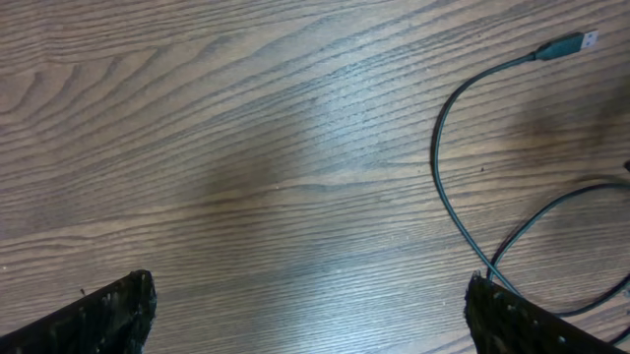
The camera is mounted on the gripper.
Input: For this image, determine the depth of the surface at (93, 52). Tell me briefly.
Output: The distance between the lens and the surface at (93, 52) is 0.242m.
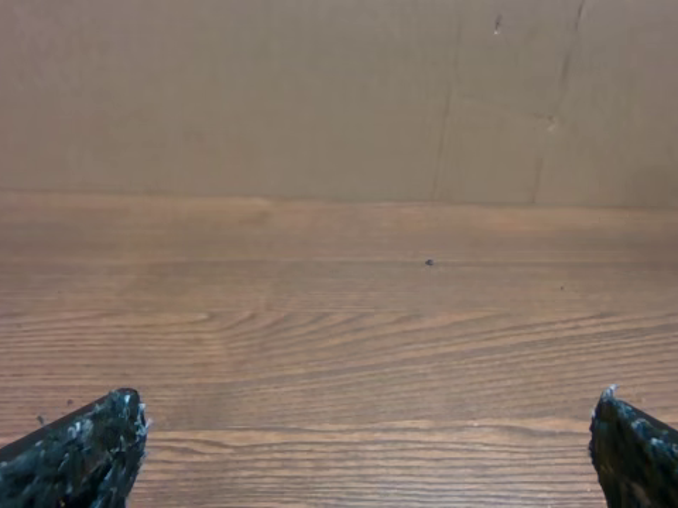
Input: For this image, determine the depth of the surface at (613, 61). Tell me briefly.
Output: The distance between the lens and the surface at (613, 61) is 0.552m.
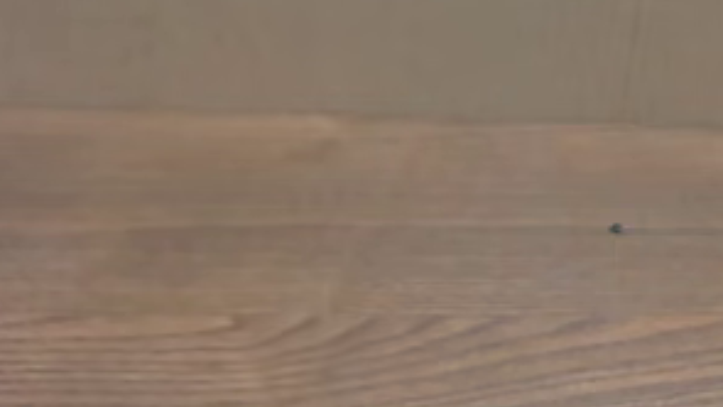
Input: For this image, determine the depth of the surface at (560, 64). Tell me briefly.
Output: The distance between the lens and the surface at (560, 64) is 0.601m.
